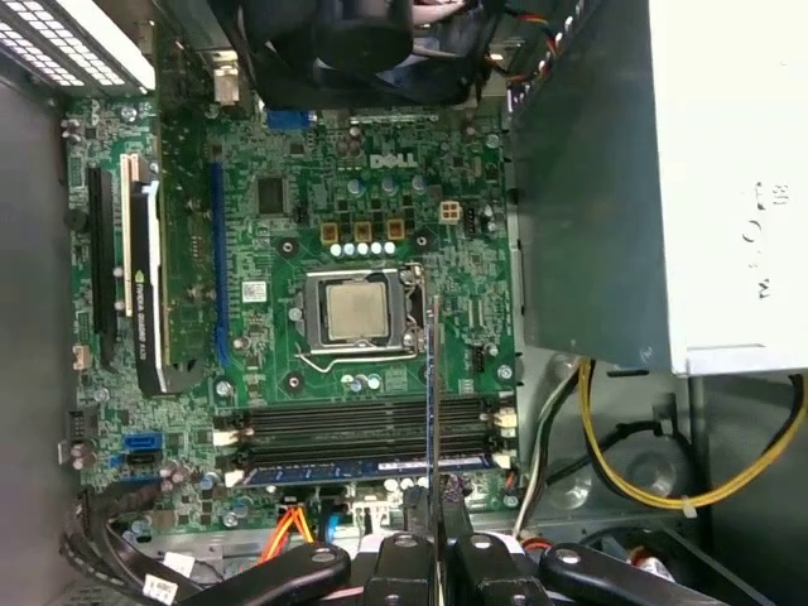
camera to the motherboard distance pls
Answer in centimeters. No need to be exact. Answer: 28 centimetres
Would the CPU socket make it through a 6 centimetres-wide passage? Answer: yes
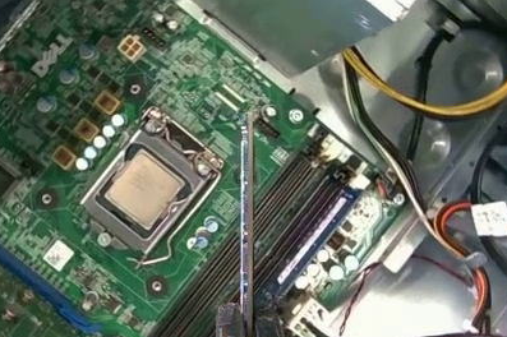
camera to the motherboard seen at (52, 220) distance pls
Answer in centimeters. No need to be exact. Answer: 27 centimetres
